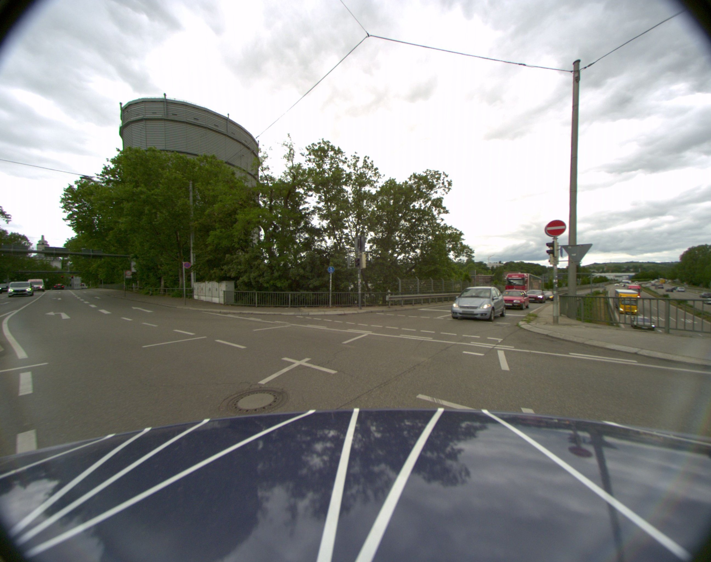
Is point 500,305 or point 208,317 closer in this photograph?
point 500,305

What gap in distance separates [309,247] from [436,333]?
637 inches

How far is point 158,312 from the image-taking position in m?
14.8

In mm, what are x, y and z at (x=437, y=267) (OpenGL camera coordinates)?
(7839, 1605, -24206)

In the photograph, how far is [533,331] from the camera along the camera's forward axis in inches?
334

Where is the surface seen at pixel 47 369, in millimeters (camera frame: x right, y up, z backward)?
(-6273, -1734, -5060)

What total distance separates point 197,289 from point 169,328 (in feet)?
43.1

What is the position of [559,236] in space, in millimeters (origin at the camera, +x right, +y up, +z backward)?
(7394, 1707, -9115)

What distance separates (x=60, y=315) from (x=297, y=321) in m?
13.4

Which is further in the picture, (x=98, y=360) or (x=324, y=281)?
(x=324, y=281)

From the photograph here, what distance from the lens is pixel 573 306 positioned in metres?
10.3

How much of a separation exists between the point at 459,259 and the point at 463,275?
9850 millimetres

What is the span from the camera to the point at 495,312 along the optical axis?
11181 mm

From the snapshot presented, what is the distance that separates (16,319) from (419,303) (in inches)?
936

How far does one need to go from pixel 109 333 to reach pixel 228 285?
11247 mm

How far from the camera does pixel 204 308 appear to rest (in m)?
15.7

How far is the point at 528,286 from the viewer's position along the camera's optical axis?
35.6 m

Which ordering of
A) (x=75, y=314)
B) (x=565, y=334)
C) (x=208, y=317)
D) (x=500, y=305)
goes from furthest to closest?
(x=75, y=314), (x=208, y=317), (x=500, y=305), (x=565, y=334)

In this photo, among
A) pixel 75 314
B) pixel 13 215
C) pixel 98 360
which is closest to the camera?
pixel 98 360

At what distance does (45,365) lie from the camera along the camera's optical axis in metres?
5.28

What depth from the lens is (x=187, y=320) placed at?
1187cm

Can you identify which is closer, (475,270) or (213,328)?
(213,328)

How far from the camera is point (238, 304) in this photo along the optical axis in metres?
17.1
